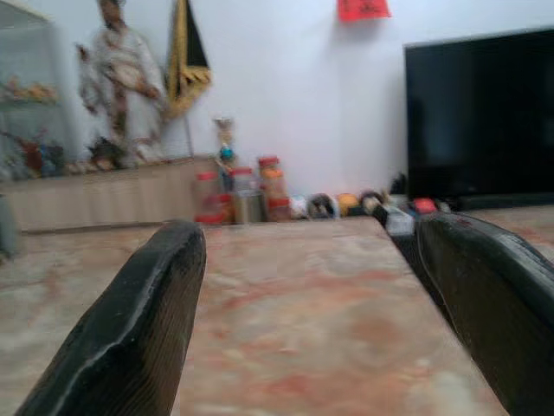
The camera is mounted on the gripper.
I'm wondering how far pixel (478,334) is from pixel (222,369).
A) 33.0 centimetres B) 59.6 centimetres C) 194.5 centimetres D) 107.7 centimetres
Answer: A
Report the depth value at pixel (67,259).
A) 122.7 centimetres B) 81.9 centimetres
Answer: B
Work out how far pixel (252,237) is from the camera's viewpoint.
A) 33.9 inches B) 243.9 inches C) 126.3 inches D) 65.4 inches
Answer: A
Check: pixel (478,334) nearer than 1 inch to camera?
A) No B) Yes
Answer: A
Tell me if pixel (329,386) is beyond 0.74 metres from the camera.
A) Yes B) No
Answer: B
